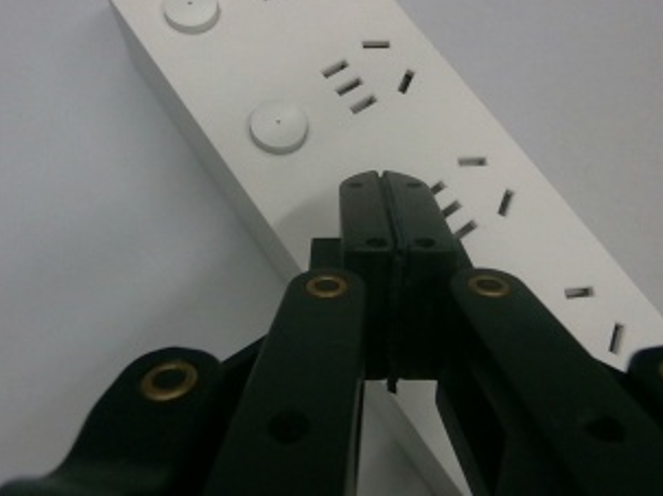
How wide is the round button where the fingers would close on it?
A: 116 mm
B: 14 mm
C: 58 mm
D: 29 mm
B
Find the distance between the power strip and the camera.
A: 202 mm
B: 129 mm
B
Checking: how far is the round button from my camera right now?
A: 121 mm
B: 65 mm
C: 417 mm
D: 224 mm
A
